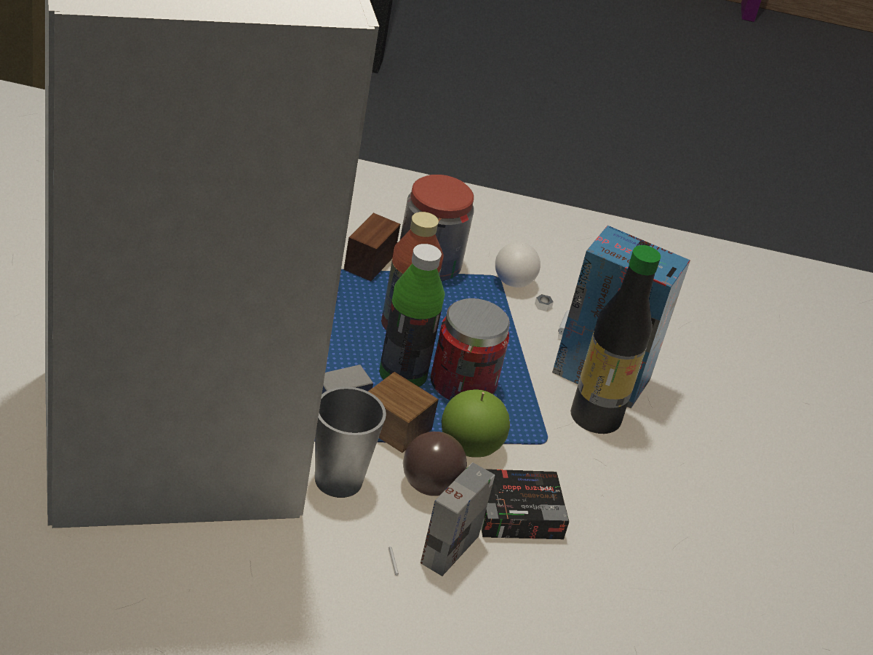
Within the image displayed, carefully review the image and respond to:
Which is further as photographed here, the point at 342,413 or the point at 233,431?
the point at 342,413

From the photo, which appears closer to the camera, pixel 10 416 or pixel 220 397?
pixel 220 397

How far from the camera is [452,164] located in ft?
11.76

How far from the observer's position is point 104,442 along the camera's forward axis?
53.95 inches

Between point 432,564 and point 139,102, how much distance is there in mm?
562

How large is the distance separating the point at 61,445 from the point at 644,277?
24.19 inches

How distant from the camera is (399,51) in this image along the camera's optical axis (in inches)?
156.82

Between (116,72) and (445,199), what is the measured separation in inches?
27.59

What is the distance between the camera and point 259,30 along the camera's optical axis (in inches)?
44.57

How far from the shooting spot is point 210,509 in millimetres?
1456

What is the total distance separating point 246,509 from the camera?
1467mm

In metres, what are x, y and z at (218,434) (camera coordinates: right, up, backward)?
(-0.205, -0.101, -1.394)

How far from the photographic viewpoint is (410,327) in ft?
5.30

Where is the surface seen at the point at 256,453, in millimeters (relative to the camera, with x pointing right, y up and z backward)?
(-172, -120, -1420)

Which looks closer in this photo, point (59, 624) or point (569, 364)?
point (59, 624)

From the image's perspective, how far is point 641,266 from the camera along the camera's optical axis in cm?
154.3

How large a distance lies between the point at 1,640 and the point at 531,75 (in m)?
2.92

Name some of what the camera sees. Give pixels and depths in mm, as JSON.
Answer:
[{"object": "cup", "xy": [343, 449], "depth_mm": 1472}, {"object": "nut", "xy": [543, 303], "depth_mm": 1826}]
